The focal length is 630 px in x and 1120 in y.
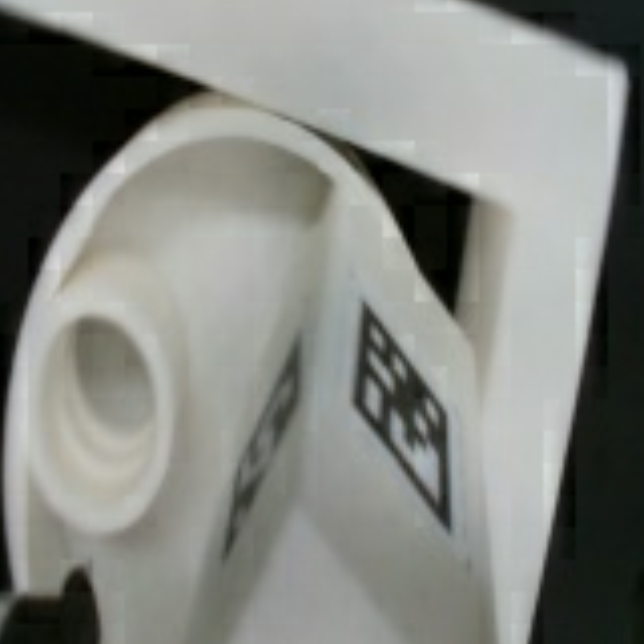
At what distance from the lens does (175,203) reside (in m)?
0.154

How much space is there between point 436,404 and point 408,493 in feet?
0.072

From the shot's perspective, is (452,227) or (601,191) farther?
(452,227)

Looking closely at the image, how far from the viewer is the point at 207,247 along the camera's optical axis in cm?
15.7

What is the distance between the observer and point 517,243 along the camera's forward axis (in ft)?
0.453

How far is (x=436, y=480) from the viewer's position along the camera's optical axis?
10.4 centimetres

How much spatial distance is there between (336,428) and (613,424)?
118 millimetres

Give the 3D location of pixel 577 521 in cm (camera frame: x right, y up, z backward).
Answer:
(7.2, -3.2, -18.1)

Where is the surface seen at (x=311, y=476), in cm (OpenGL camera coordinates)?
(-0.1, -1.1, -8.1)

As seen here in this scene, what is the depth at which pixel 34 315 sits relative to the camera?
13.6 centimetres

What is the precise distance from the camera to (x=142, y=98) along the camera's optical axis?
0.157 metres

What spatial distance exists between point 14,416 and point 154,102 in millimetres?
53

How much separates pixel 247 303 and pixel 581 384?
0.302 ft

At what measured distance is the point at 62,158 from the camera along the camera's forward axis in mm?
159

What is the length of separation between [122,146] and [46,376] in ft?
0.123

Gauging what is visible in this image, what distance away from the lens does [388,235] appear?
13.4cm

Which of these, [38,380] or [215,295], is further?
[215,295]

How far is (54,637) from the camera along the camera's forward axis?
7.7cm

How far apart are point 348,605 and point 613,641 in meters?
0.140

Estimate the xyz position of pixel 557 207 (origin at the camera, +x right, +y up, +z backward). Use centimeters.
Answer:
(5.1, 1.4, -13.7)
